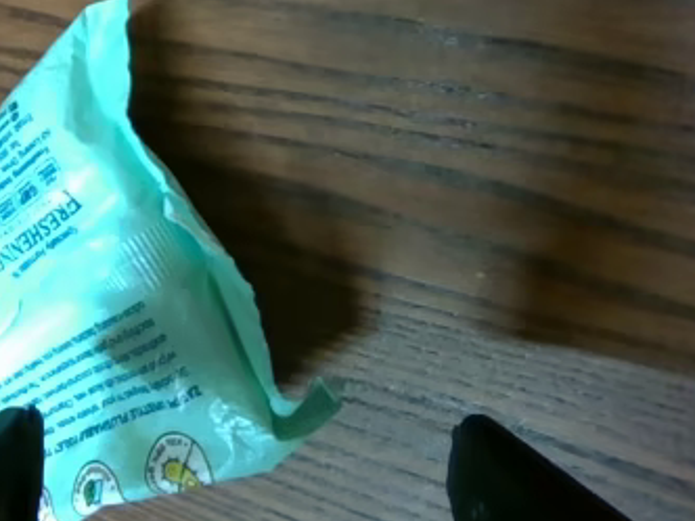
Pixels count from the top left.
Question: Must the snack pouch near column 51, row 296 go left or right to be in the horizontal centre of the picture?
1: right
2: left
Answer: 1: right

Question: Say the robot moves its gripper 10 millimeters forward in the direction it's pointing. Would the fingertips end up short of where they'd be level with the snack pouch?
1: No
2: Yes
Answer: 2: Yes

